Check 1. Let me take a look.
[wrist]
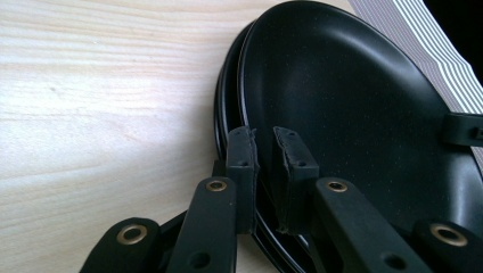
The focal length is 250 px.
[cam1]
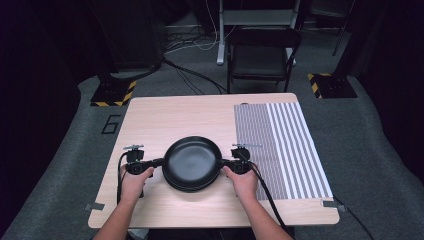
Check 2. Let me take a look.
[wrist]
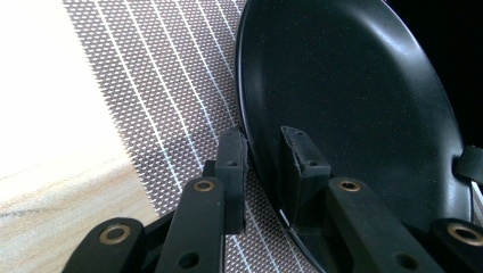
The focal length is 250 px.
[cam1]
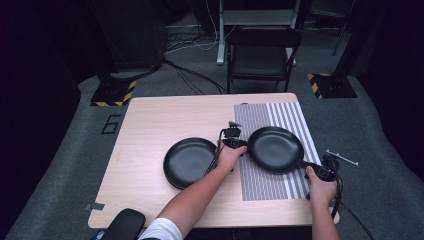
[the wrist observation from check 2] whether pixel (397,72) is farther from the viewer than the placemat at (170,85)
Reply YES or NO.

YES

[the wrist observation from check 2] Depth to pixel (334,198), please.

2.5 inches

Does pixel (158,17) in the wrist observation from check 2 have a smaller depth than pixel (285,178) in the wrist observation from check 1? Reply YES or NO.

NO

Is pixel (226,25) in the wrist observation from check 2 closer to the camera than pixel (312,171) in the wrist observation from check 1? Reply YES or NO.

NO

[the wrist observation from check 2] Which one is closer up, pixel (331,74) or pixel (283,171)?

pixel (283,171)

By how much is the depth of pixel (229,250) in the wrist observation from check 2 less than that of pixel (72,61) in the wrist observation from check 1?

1.1 inches

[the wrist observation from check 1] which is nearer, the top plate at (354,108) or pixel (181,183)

pixel (181,183)

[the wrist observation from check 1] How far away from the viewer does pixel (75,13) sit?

5.9 inches

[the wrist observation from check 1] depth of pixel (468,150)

8.2 inches

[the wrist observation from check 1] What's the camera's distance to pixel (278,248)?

3.8 inches

